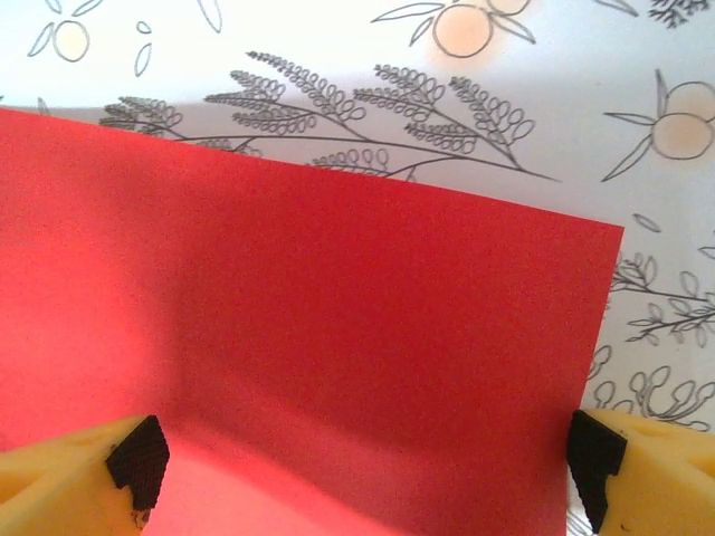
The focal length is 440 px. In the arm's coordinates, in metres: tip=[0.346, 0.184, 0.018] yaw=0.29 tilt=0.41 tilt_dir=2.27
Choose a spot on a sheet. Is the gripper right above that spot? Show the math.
Sheet: pixel (301, 314)
Where the gripper would land: (370, 422)
Gap right in the image: about -0.014 m
Gap up in the image: about 0.025 m
Image right, in the arm's axes = (cos(yaw), sin(yaw)) = (cos(0.29), sin(0.29)) = (0.958, 0.286)
Image up, in the arm's axes = (-sin(yaw), cos(yaw)) = (-0.286, 0.958)
Move = gap right * image right + gap up * image up = -0.014 * (0.958, 0.286) + 0.025 * (-0.286, 0.958) = (-0.021, 0.020) m
Target = tip + move = (0.346, 0.184) + (-0.021, 0.020) = (0.325, 0.204) m
Length of the move = sqrt((-0.021)^2 + 0.020^2) = 0.029 m
Lined up (within 0.02 m)? 0.029 >= 0.02, so no
